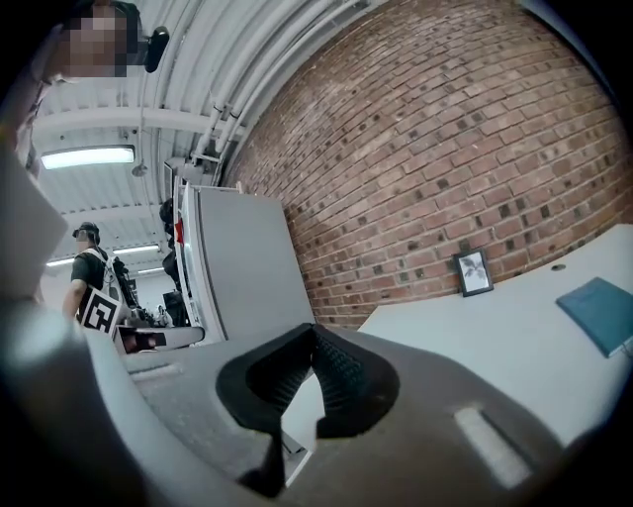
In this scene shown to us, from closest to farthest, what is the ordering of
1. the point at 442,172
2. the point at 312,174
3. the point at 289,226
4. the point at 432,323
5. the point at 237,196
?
the point at 432,323, the point at 442,172, the point at 237,196, the point at 312,174, the point at 289,226

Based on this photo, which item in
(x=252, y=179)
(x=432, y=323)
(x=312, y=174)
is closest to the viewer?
(x=432, y=323)

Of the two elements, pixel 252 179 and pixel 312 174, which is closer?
pixel 312 174

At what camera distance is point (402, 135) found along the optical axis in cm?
47.3

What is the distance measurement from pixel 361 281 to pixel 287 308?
1.310ft

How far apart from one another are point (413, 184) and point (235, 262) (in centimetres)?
81.0

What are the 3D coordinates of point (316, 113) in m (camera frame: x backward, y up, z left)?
(-0.728, 0.855, -0.024)

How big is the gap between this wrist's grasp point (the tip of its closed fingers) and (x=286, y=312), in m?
0.686

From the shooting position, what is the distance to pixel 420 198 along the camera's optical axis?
1.580 feet

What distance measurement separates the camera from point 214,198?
2.024 ft

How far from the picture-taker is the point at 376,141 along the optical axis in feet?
1.805

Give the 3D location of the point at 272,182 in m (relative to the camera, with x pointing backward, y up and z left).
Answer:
(-1.083, 0.538, 0.308)

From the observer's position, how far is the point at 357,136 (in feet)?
1.972

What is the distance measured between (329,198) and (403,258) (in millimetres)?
466

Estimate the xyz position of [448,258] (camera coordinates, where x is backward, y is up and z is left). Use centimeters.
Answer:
(-44.0, -2.6, -50.4)

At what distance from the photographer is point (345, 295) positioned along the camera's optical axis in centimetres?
76.9

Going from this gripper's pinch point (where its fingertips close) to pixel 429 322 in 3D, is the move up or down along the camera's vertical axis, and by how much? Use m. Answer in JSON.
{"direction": "down", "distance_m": 0.162}

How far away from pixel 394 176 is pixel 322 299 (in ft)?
2.441

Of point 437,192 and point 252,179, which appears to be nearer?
point 437,192

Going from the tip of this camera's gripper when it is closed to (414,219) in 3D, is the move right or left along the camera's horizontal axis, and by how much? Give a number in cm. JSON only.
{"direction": "right", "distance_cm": 40.8}

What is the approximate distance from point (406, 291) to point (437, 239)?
24.5cm

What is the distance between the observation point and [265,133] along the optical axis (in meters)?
1.092

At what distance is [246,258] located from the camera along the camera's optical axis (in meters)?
0.665

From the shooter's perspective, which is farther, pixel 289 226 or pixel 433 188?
pixel 289 226

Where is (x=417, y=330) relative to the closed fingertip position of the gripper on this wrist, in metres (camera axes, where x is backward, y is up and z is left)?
(-0.250, -0.177, -0.318)

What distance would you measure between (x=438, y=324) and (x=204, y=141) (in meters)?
2.138

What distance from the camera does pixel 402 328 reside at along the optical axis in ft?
1.321
